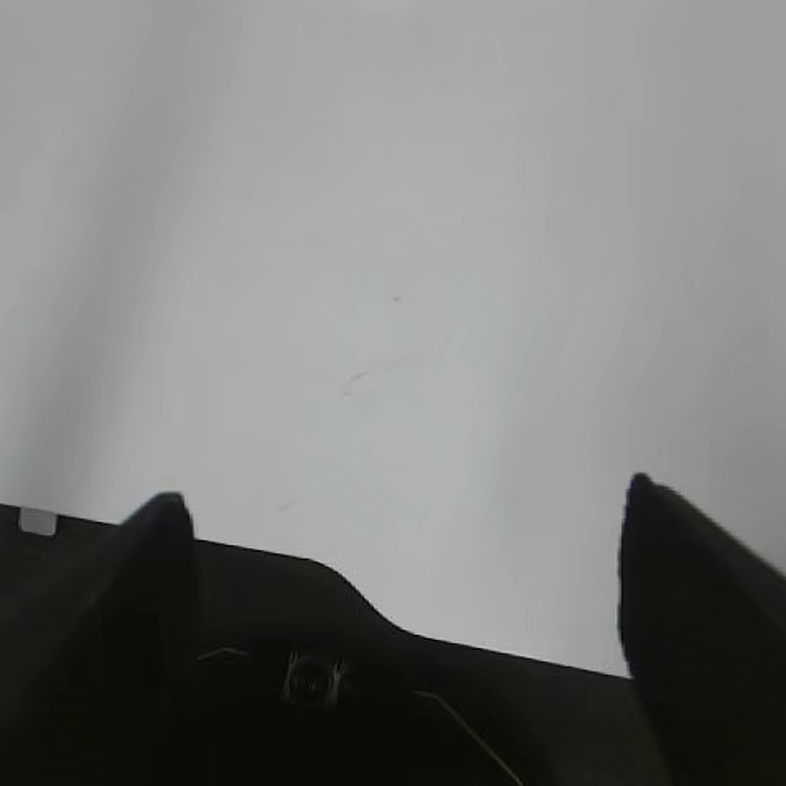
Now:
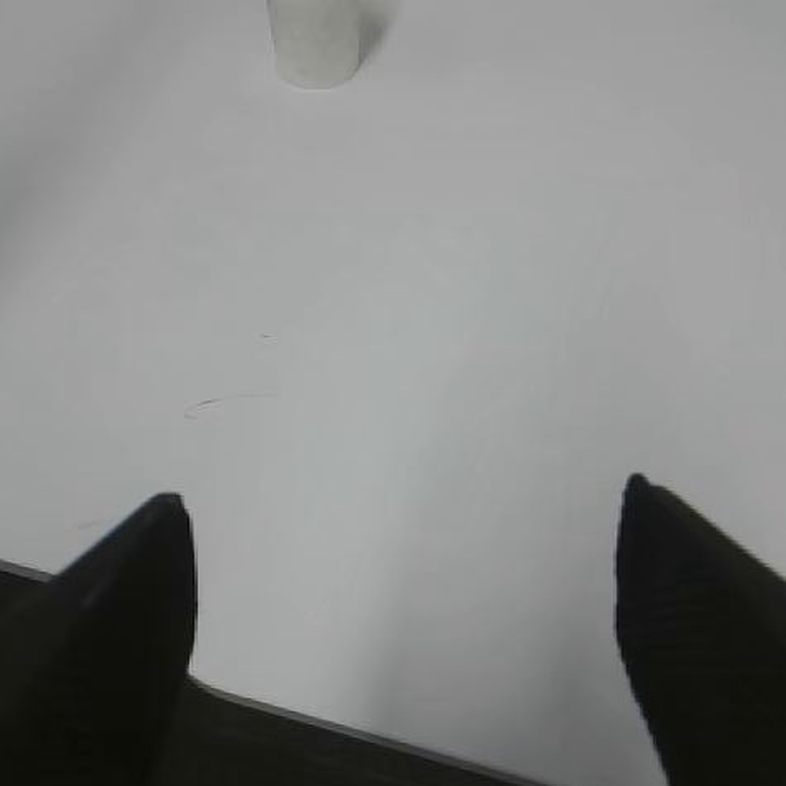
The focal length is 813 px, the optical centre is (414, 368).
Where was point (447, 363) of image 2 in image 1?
[581, 305]
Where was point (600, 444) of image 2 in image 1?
[743, 373]
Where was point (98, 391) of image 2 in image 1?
[268, 380]
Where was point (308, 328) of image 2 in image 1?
[440, 287]
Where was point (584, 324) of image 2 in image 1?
[719, 238]
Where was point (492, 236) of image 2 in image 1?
[612, 146]
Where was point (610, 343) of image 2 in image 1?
[749, 256]
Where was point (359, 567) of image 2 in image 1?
[524, 522]
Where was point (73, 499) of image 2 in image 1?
[273, 485]
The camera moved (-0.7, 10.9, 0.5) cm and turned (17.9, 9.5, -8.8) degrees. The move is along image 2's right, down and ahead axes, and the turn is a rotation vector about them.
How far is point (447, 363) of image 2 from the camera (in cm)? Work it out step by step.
Same point in image 1: (581, 305)
Lens distortion: small
With the camera's turn undone = (581, 305) rotated by (-17.9, -9.5, 8.8) degrees = (434, 577)
Parallax in y = 577 - 363 = 214 px
Pixels from centre = 577 - 368 = 209 px
Depth = (focal length * move down - pixels from centre * move ahead) / parallax = (813 * 10.9 - 209 * 0.5) / 214 = (8861.7 - 104.5) / 214 = 8757.2 / 214 = 40.9 cm
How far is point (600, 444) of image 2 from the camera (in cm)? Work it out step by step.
Same point in image 1: (743, 373)
Lens distortion: small
With the camera's turn undone = (743, 373) rotated by (-17.9, -9.5, 8.8) degrees = (585, 670)
Parallax in y = 670 - 444 = 226 px
Pixels from centre = 670 - 368 = 302 px
Depth = (focal length * move down - pixels from centre * move ahead) / parallax = (813 * 10.9 - 302 * 0.5) / 226 = (8861.7 - 151) / 226 = 8710.7 / 226 = 38.5 cm
